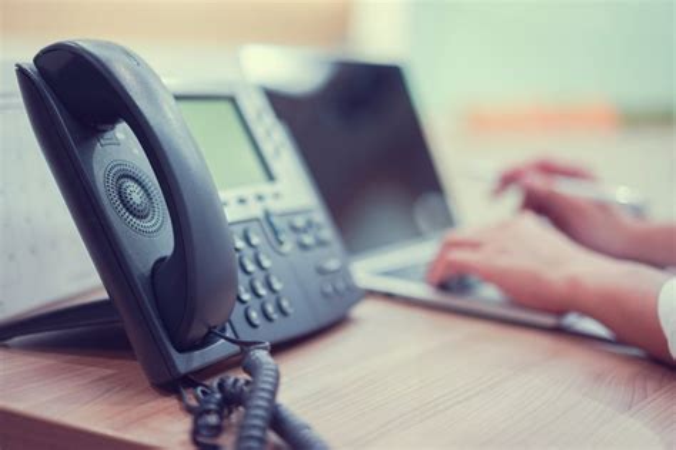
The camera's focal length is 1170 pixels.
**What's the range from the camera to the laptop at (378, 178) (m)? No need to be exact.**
1.15m.

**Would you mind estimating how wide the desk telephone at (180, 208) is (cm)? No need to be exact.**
24cm.

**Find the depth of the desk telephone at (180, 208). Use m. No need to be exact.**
0.71m.

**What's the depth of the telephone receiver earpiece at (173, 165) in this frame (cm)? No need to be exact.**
70cm.

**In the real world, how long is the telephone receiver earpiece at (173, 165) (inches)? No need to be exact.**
7in.

